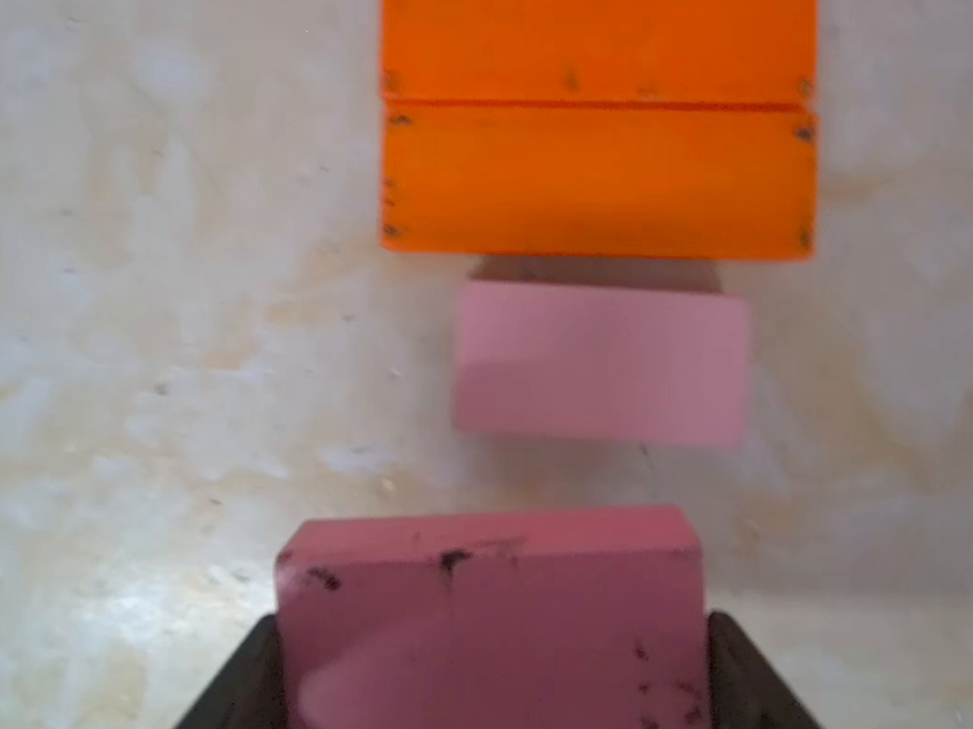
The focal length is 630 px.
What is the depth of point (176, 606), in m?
0.15
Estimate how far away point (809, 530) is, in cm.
14.3
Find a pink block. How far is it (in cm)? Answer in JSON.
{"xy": [467, 632], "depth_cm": 8.8}
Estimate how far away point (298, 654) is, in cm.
9.0
